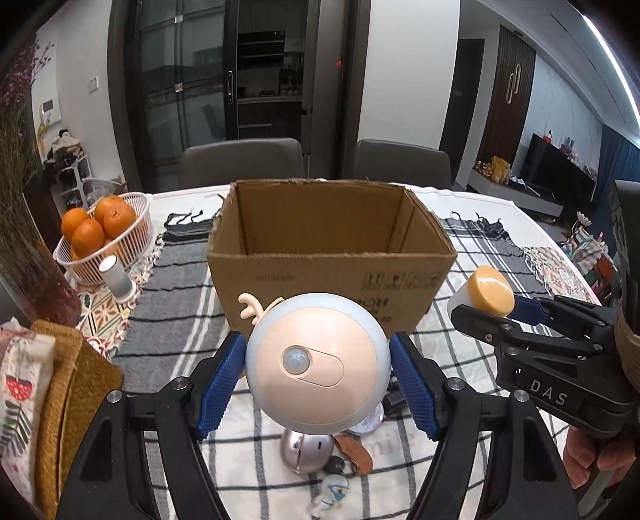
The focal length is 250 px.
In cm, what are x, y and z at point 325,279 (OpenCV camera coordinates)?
(0.7, 0.6, 21.0)

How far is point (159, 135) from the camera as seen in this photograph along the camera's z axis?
3.875ft

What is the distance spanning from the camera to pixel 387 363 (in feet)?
0.352

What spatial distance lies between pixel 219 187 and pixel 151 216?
204 mm

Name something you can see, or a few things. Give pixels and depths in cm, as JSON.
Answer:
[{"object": "bell", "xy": [305, 450], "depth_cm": 18.4}, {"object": "round lamp", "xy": [318, 360], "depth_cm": 10.2}]

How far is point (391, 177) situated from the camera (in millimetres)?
710

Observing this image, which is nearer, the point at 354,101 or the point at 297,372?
the point at 297,372

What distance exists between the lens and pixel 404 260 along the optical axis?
0.659 feet

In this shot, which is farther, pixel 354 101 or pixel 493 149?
pixel 493 149

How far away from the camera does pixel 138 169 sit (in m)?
1.281

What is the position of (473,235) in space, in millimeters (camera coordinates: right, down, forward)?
(386, -91, 518)

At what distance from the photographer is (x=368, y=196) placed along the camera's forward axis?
1.028 ft

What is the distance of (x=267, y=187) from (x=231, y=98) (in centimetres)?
130.0

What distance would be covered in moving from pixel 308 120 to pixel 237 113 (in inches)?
19.14

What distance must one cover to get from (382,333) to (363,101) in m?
1.465

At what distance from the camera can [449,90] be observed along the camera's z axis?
42.27 inches

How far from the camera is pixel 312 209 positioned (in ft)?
1.056

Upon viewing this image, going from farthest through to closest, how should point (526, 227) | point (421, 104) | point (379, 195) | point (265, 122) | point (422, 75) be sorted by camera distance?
point (265, 122) → point (421, 104) → point (422, 75) → point (526, 227) → point (379, 195)
